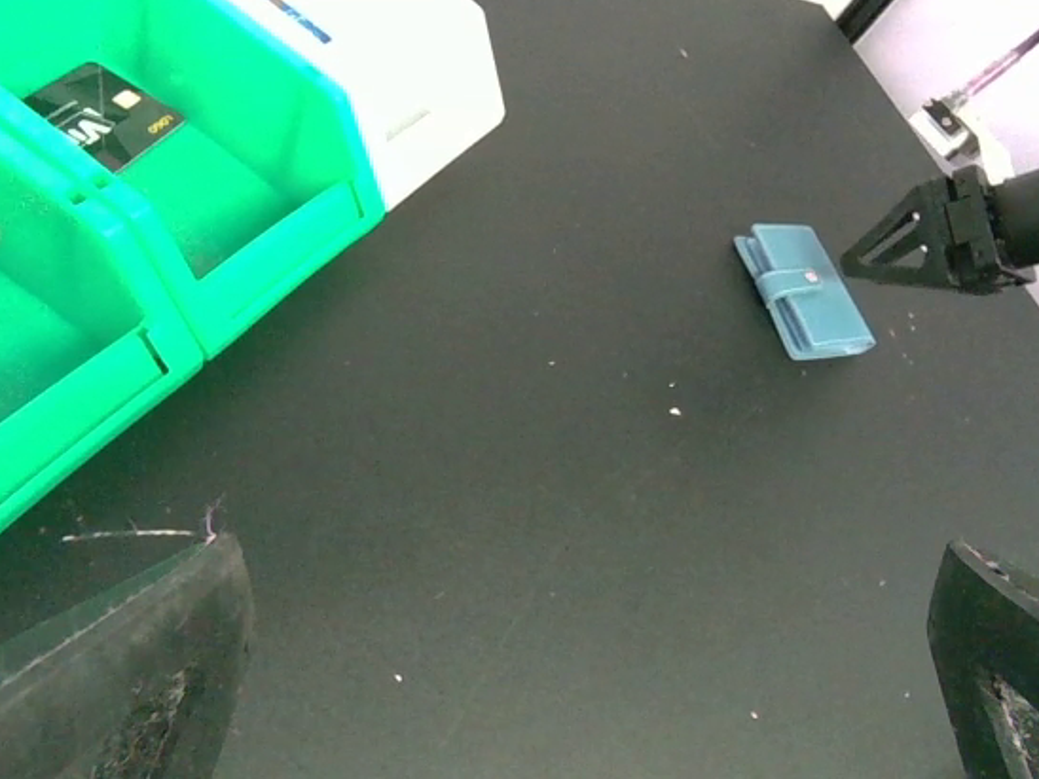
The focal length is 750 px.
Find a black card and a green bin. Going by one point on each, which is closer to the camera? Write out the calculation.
Black card: at (103, 112), depth ≈ 35.8 cm
Green bin: at (283, 230), depth ≈ 32.3 cm
Compare the depths: 32.3 < 35.8
Closer: green bin
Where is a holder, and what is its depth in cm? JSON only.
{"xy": [808, 290], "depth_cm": 52.1}
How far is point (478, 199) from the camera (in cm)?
45.3
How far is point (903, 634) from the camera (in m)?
0.423
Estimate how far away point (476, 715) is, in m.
0.298
